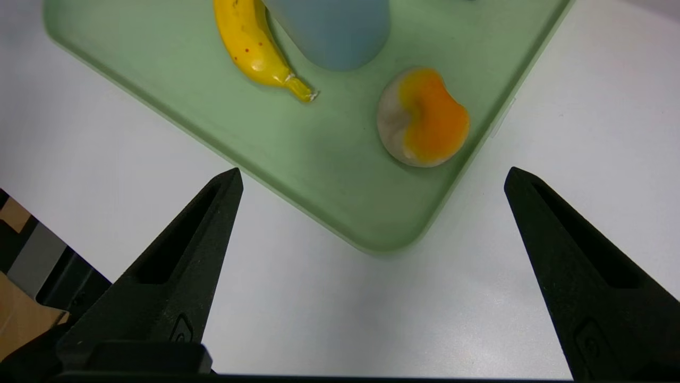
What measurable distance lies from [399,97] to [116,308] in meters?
0.177

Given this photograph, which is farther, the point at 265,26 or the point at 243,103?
the point at 243,103

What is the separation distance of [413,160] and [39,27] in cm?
36.4

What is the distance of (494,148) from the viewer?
0.230m

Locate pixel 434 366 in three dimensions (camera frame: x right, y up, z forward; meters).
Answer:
(0.061, -0.115, 0.228)

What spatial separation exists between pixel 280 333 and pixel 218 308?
0.053 metres

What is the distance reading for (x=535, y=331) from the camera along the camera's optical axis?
21.7 centimetres

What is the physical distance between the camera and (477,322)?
22.5 cm

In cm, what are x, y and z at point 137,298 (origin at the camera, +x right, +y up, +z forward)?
(-3.9, -2.0, 6.4)

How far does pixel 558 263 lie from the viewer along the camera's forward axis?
86mm

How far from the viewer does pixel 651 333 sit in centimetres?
6.1

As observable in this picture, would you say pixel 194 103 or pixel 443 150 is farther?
pixel 194 103

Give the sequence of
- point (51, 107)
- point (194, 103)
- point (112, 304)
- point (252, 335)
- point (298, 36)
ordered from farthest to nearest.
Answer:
point (51, 107) → point (194, 103) → point (252, 335) → point (298, 36) → point (112, 304)

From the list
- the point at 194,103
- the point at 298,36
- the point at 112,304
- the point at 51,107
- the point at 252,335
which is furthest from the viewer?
the point at 51,107

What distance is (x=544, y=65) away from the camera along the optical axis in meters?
0.227

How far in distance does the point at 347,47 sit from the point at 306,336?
7.79 inches

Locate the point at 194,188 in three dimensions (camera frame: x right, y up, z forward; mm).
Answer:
(-117, 5, 272)

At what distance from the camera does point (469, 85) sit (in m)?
0.233

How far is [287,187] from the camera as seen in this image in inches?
10.02

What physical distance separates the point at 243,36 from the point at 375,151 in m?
0.120

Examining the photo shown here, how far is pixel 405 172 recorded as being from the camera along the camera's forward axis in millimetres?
238

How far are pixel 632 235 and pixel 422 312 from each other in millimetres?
138

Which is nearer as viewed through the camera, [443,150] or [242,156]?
[443,150]
